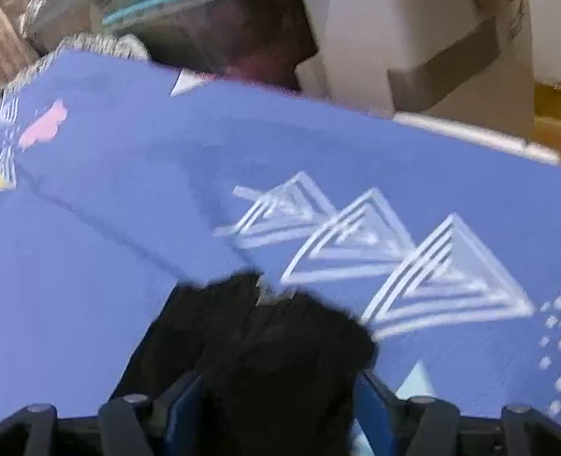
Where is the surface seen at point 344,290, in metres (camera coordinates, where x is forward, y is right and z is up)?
(0.240, 0.036, -0.034)

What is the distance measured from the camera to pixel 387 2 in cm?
33.3

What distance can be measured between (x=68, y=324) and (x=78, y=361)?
0.155 ft

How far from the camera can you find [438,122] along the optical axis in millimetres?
373

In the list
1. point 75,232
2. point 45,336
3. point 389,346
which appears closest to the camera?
point 389,346

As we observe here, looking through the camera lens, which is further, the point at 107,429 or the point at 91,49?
the point at 91,49

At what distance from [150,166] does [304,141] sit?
163mm

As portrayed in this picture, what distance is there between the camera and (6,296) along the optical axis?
38.0 cm

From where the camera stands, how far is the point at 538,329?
0.613ft

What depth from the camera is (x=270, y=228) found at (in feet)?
0.986

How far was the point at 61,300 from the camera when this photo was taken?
1.111 ft

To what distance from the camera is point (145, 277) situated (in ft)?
1.030

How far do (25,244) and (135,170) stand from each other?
0.159 meters

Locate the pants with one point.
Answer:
(282, 369)

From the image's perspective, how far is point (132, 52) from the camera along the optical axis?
1.949ft

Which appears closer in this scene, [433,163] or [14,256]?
[433,163]

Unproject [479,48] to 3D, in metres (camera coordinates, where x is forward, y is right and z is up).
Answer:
(0.386, 0.198, 0.185)

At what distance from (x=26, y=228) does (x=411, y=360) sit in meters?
0.456
